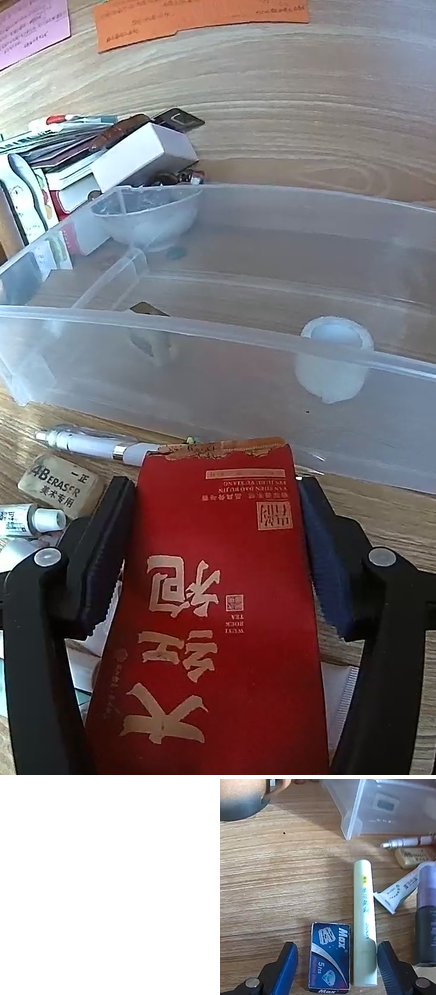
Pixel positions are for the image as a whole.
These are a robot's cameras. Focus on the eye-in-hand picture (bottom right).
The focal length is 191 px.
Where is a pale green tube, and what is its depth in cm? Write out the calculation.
Position in the image: (364, 924)
Endpoints: (353, 923), (375, 923)
Span in the image = 375 - 353 = 22 px
True span ≈ 1.6 cm
Distance from the camera = focal length * true span / span in the image = 191 * 1.6 / 22 = 13.9 cm
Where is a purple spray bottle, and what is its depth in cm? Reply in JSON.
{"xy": [429, 915], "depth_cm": 13.0}
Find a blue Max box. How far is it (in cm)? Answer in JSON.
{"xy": [329, 957], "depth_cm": 12.0}
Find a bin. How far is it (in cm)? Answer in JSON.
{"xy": [400, 800], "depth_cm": 17.4}
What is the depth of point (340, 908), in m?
0.15
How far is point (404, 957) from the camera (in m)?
0.14
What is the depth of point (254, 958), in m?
0.12
